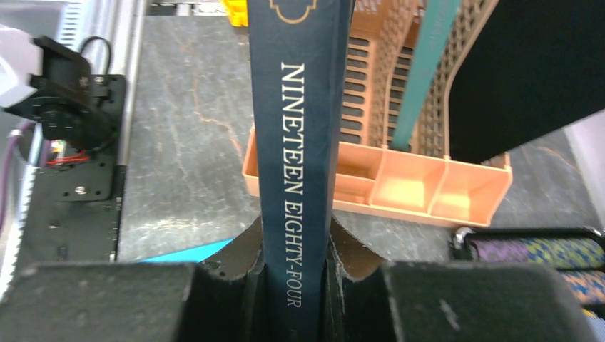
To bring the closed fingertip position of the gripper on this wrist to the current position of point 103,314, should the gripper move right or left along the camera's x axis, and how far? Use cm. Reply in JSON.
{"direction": "left", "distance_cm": 1.9}

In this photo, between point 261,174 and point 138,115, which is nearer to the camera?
point 261,174

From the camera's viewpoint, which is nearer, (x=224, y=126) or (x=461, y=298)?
(x=461, y=298)

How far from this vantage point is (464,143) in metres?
0.438

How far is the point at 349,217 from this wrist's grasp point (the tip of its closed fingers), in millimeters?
301

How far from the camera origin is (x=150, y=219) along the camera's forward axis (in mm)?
415

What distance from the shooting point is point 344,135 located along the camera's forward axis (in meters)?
0.478

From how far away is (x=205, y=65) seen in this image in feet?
1.648

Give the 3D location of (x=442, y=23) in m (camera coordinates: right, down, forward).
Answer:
(0.103, -0.108, 0.223)

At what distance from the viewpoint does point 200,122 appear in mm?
468

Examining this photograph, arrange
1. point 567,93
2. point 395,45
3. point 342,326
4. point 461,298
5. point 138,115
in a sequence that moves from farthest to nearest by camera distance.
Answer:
1. point 138,115
2. point 395,45
3. point 567,93
4. point 342,326
5. point 461,298

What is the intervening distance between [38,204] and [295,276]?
47.3 cm

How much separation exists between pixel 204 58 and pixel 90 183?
256mm

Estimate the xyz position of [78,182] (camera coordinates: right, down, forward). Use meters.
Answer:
(-0.300, 0.013, 0.412)

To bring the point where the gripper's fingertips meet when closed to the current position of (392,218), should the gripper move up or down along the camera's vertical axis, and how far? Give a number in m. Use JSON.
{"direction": "down", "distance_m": 0.050}

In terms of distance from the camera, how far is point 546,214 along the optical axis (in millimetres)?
465

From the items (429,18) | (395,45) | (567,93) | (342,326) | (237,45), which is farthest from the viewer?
(237,45)

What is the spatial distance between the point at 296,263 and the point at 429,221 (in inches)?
15.58

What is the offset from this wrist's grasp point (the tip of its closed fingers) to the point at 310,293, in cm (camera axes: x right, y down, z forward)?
(0.4, 1.6, -6.7)

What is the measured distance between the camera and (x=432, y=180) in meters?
0.409

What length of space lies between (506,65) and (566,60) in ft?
0.212

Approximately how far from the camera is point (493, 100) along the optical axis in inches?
15.43

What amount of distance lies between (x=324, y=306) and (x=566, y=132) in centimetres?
62.8

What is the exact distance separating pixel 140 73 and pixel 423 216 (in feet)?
1.562

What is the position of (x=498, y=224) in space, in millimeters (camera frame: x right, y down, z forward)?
(292, 77, 453)

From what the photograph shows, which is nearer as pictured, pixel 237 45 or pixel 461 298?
pixel 461 298

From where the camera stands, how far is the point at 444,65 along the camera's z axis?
16.87 inches
